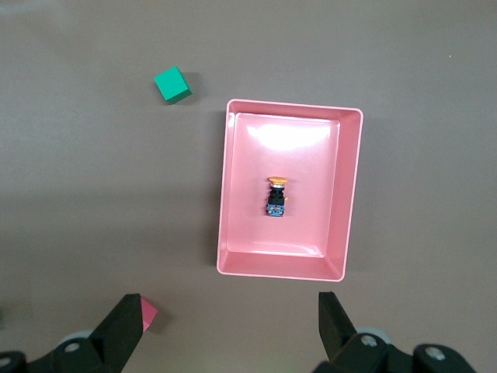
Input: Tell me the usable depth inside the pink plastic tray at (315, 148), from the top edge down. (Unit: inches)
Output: About 3.6 in
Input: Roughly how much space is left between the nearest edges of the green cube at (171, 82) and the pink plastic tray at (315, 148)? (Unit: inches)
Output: About 3.4 in
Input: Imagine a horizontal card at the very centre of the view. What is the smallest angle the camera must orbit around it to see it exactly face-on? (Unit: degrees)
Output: About 7°
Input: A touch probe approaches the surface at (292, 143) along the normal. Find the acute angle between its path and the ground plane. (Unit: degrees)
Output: About 89°
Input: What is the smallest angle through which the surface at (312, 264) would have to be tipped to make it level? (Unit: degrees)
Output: About 85°
